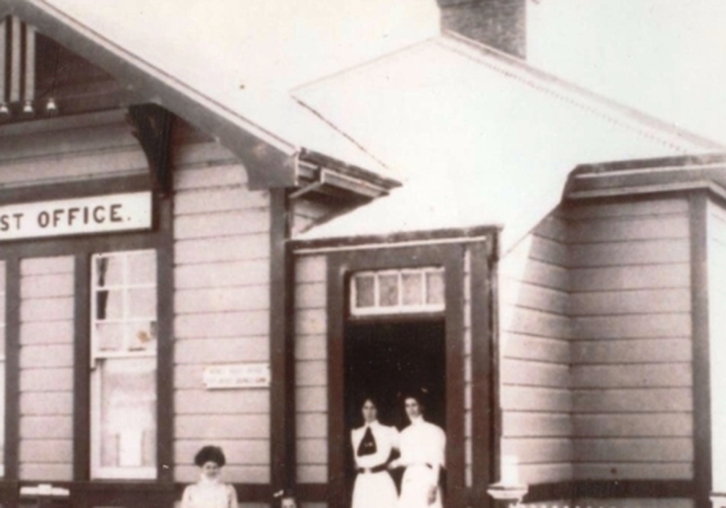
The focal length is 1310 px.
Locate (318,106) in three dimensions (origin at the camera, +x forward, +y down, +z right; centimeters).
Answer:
(1369, -153, -47)

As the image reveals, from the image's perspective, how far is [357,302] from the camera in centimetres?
1099

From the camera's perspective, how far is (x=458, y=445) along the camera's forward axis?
10.3m

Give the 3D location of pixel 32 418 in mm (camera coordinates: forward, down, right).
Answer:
(12163, 1535, -3078)

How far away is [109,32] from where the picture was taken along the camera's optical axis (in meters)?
11.2

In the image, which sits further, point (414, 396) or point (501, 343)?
point (414, 396)

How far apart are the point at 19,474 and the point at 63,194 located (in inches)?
104

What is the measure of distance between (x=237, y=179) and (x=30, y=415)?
302 centimetres

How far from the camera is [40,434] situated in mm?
12119

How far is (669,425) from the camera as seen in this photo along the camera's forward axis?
38.9 ft

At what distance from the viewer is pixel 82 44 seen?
11.3 meters

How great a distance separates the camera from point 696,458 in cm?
1169

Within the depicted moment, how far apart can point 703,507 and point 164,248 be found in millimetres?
5304

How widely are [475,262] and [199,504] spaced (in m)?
3.01

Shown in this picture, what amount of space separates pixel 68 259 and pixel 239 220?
1.85 meters

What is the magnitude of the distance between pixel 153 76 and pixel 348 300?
2.49 m

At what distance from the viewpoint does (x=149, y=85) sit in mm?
11111

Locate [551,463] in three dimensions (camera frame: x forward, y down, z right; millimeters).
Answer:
(11598, 1854, 1673)

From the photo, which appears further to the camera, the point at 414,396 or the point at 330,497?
the point at 414,396

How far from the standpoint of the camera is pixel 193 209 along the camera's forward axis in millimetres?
11662
